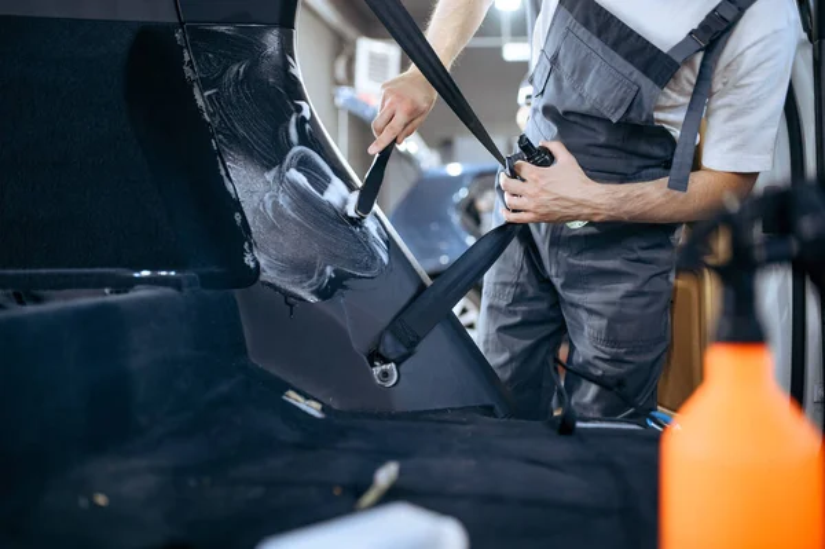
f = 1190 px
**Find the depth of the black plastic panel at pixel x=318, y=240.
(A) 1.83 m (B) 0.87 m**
A

